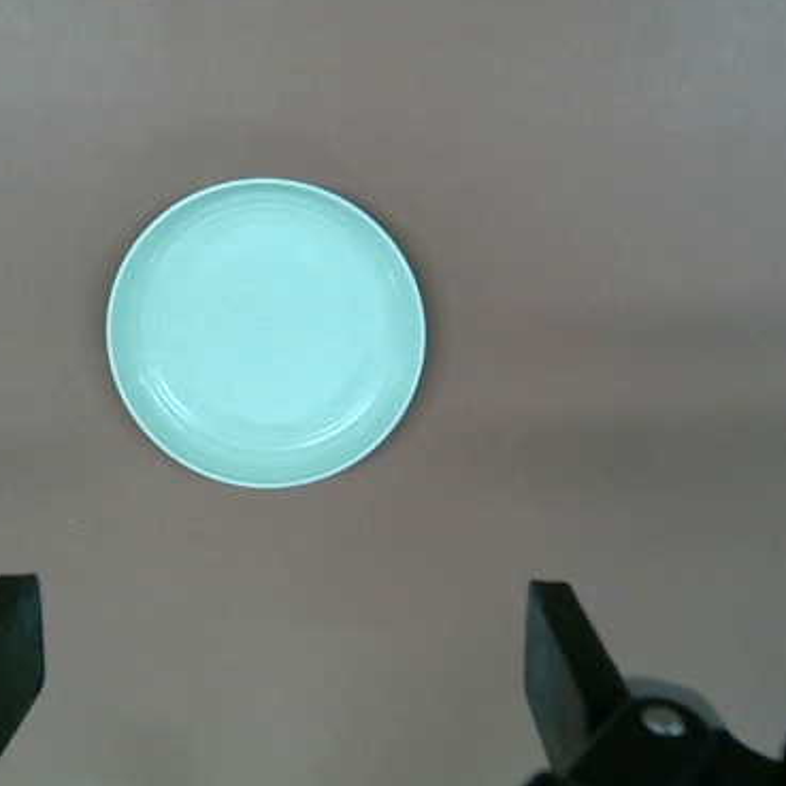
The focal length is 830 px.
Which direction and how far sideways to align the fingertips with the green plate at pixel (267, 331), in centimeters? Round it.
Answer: Roughly 4 cm left for the green plate.
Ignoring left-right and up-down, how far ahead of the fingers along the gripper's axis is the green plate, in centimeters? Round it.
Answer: The green plate is 37 cm ahead.
